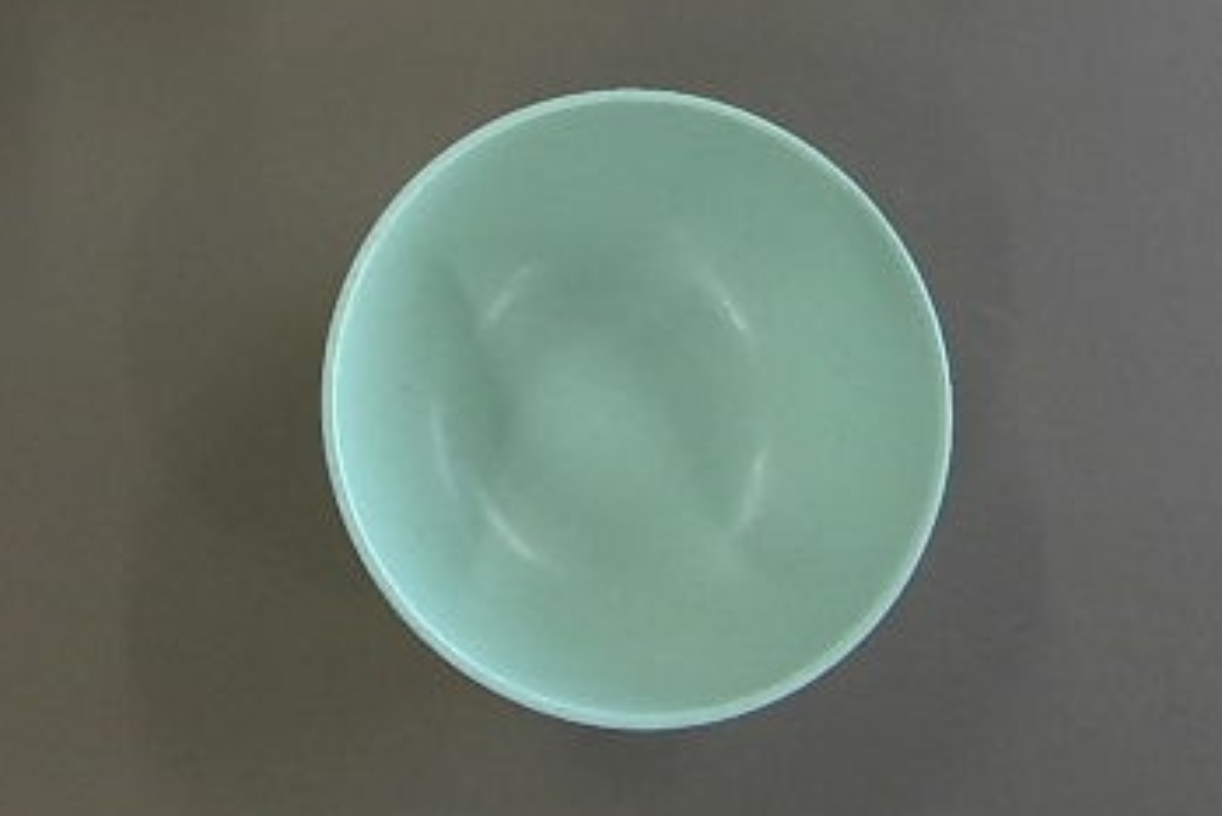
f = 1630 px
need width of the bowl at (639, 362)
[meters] 0.134
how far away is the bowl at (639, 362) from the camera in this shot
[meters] 0.399
